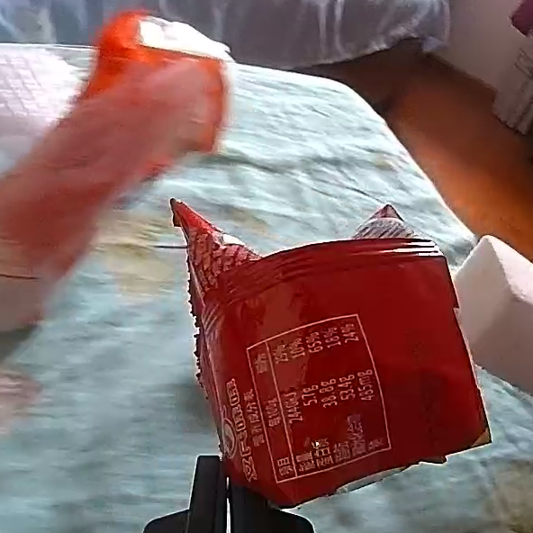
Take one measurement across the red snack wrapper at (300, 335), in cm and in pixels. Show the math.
Actual span ≈ 5.4 cm
Endpoints: (198, 362), (454, 296)
Span in pixels = √((454 − 198)² + (362 − 296)²) = 264 px
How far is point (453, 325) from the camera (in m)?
0.103
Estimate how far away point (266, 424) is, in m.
0.103
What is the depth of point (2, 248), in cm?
16.4
